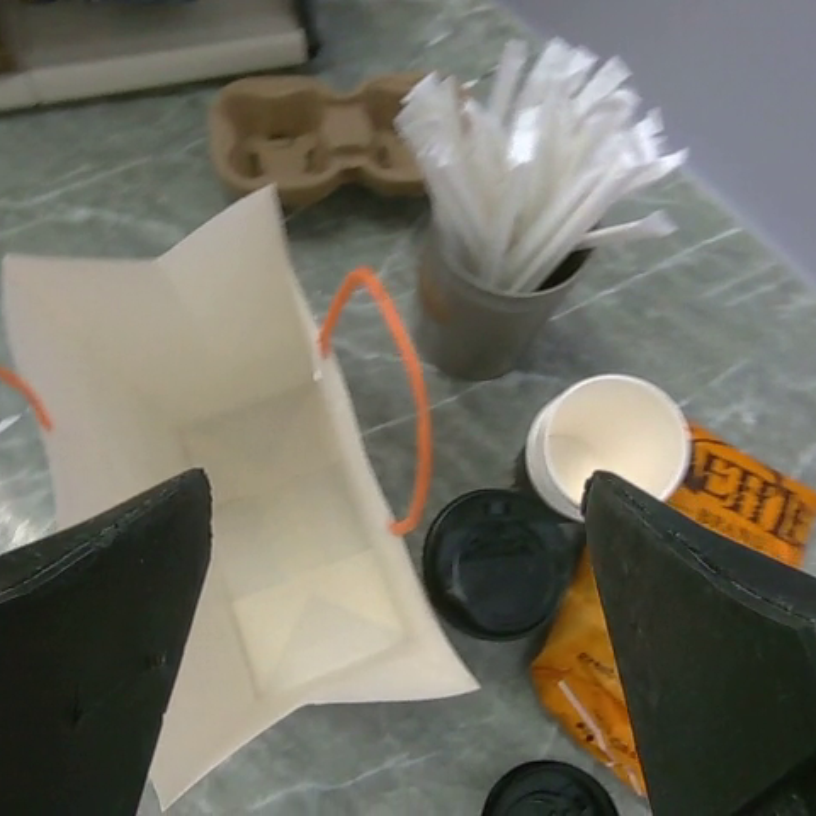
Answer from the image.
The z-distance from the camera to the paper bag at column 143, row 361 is 34 centimeters.
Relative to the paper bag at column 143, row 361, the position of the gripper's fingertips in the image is lower.
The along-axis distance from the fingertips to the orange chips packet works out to 19 centimeters.
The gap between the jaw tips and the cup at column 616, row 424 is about 30 centimeters.
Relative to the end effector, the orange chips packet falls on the right.
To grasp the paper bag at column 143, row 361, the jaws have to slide left.
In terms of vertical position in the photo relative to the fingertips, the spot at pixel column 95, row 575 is further down.
